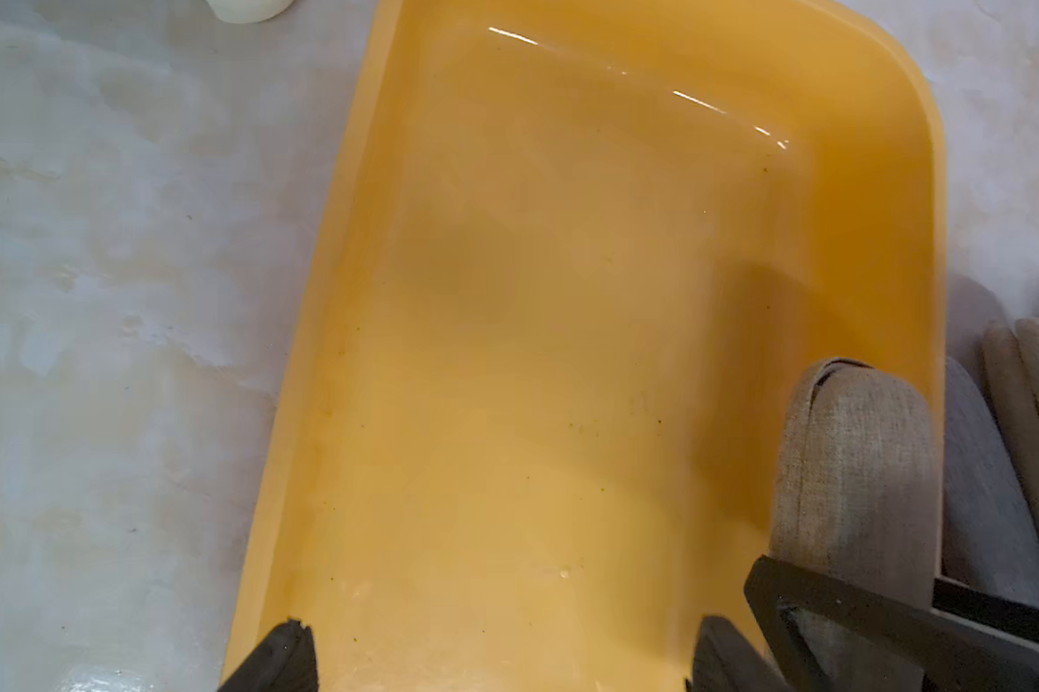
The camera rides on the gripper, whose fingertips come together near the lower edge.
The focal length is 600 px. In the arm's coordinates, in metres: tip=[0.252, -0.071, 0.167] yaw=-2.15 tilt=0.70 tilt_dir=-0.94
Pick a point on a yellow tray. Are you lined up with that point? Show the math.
Yellow tray: at (637, 198)
Going straight down, the gripper lands at: (384, 532)
Gap right in the image ≈ 0.118 m
Gap up in the image ≈ 0.141 m
Image right, in the arm's axes = (cos(yaw), sin(yaw)) = (cos(-2.15), sin(-2.15)) = (-0.547, -0.837)
Image up, in the arm's axes = (-sin(yaw), cos(yaw)) = (0.837, -0.547)
Move = gap right × image right + gap up × image up = 0.118 × (-0.547, -0.837) + 0.141 × (0.837, -0.547) = (0.053, -0.176) m
Goal = tip + move = (0.252, -0.071) + (0.053, -0.176) = (0.305, -0.247) m
Length of the move = √(0.053² + (-0.176)²) = 0.184 m
Lined up (within 0.02 m)? 0.184 ≥ 0.02, so no
